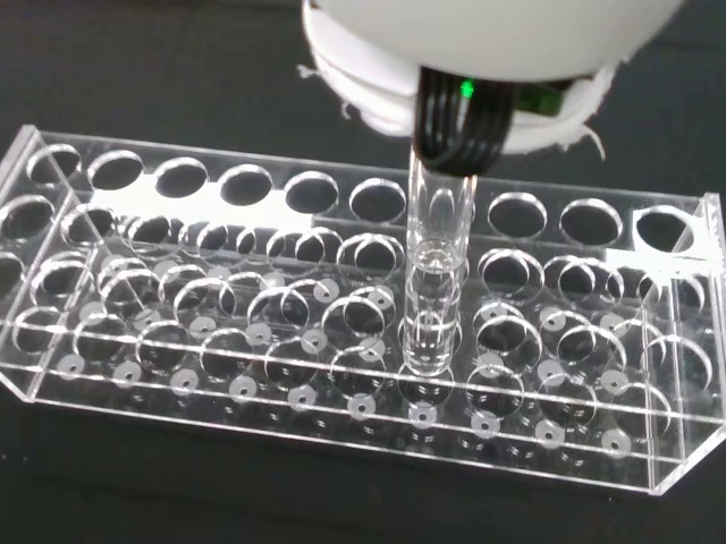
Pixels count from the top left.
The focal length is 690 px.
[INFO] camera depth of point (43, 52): 39.2 centimetres.
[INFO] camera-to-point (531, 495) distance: 25.4 centimetres.
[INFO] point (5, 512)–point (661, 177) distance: 31.4 centimetres.
